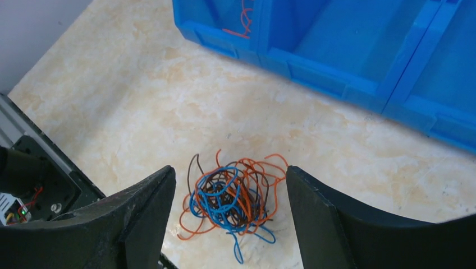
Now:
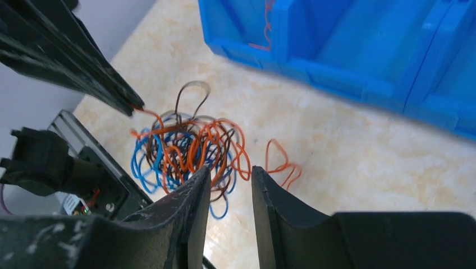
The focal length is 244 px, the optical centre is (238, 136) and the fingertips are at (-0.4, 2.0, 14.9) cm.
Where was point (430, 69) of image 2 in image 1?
[415, 70]
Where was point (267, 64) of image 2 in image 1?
[244, 54]
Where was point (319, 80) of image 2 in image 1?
[299, 75]
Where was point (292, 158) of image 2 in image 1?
[269, 154]
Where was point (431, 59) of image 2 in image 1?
[418, 60]
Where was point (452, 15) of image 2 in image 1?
[441, 16]
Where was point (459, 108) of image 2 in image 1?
[437, 111]
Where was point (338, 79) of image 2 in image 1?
[321, 74]
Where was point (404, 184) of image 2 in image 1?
[379, 183]
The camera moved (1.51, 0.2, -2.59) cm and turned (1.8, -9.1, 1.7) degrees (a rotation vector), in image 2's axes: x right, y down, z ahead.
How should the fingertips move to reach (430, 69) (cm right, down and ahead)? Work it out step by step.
Match in image 1: (415, 70)
Lens distortion: small
Corrected for the turn = (415, 70) rotated by (-1.8, 9.1, -1.7) degrees = (478, 63)
Parallax in x = 478 - 430 = 48 px
Pixels from centre = 478 - 238 = 240 px
Depth = (focal length × move right - pixels from centre × move ahead) / parallax = (244 × 1.51 - 240 × (-2.59)) / 48 = (368.44 - (-621.6)) / 48 = 990.04 / 48 = 20.6 cm
Right of the camera ≈ 16.5 cm
Down from the camera ≈ -5.7 cm
Offset = (right, down, depth) - fingertips = (16.5, -5.7, 20.6) - (-0.4, 2.0, 14.9) = (16.9, -7.7, 5.7) cm
Between the fingers? no
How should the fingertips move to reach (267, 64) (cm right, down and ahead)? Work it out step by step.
Match in image 1: (244, 54)
Lens distortion: small
Corrected for the turn = (244, 54) rotated by (-1.8, 9.1, -1.7) degrees = (281, 61)
Parallax in x = 281 - 267 = 14 px
Pixels from centre = 281 - 238 = 43 px
Depth = (focal length × move right - pixels from centre × move ahead) / parallax = (244 × 1.51 - 43 × (-2.59)) / 14 = (368.44 - (-111.37)) / 14 = 479.81 / 14 = 34.3 cm
Right of the camera = (x - centre x) × depth / focal length = (267 - 238) × 34.3 / 244 = 4.1 cm
Down from the camera = (y - centre y) × depth / focal length = (64 - 136) × 34.3 / 244 = -10.1 cm
Offset = (right, down, depth) - fingertips = (4.1, -10.1, 34.3) - (-0.4, 2.0, 14.9) = (4.5, -12.1, 19.4) cm
Between the fingers? no
